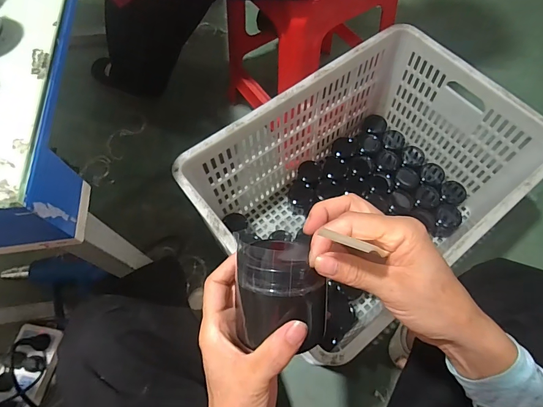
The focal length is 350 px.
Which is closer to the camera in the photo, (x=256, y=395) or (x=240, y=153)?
(x=256, y=395)

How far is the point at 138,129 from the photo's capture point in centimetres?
105.4

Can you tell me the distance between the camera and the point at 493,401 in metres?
0.233

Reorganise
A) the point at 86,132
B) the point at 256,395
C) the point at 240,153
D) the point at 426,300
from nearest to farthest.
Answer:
the point at 426,300, the point at 256,395, the point at 240,153, the point at 86,132

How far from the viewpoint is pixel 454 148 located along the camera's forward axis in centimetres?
81.9

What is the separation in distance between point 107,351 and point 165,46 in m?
0.792

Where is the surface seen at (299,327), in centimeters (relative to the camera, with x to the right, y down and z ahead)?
(1.8, 8.0, 22.9)

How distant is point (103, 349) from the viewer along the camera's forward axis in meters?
0.407

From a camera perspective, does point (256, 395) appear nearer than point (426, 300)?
No

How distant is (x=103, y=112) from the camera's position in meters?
1.078

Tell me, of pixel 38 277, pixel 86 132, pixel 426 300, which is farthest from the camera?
pixel 86 132

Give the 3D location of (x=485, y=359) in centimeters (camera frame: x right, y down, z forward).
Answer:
(13.8, 10.0, 22.1)

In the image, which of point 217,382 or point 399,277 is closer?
point 399,277

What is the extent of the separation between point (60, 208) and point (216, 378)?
24.0 centimetres

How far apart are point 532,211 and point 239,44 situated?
0.891 meters

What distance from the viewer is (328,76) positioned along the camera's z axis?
690 millimetres

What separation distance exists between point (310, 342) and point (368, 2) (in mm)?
689

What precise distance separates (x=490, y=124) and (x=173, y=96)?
2.685 feet

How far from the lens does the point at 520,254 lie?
0.969 meters

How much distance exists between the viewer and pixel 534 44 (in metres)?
1.101

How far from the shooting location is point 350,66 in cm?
71.5

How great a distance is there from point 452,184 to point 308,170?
384 millimetres

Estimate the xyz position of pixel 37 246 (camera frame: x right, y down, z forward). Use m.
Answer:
(-0.249, 0.045, 0.391)
